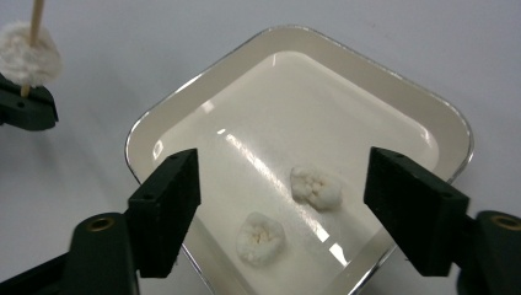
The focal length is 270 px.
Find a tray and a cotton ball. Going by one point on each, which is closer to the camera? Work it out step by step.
Tray: at (295, 102), depth ≈ 17.7 cm
Cotton ball: at (261, 236), depth ≈ 12.5 cm
Compare the depths: 12.5 < 17.7
Closer to the camera: cotton ball
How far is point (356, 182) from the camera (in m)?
0.142
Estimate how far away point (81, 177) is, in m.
0.175
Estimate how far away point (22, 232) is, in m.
0.160
